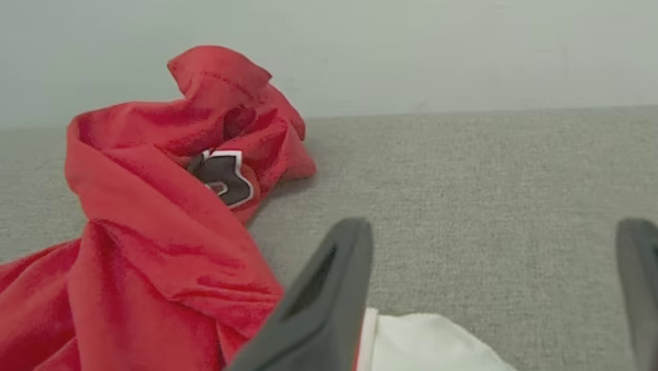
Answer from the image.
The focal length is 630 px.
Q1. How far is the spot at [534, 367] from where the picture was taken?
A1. Maybe 23.3 centimeters.

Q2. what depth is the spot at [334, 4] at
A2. Depth: 60.7 centimeters.

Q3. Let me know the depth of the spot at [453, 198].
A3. That's 33.4 centimeters.

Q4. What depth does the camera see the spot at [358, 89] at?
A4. Around 65.0 centimeters.

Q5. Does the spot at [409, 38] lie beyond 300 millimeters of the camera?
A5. yes

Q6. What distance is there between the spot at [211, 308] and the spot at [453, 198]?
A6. Around 13.9 centimeters, point to point.

